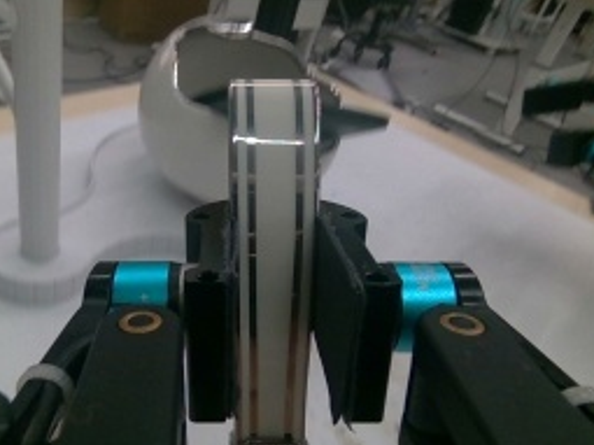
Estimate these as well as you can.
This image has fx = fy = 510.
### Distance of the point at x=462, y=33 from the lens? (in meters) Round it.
4.04 meters

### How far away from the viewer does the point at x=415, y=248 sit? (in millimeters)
400 millimeters

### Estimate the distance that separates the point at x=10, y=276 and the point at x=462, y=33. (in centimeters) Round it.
428 centimeters

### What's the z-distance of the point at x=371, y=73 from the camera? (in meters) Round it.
3.05 meters

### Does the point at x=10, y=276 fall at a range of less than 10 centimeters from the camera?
no

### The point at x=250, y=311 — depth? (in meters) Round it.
0.10 meters

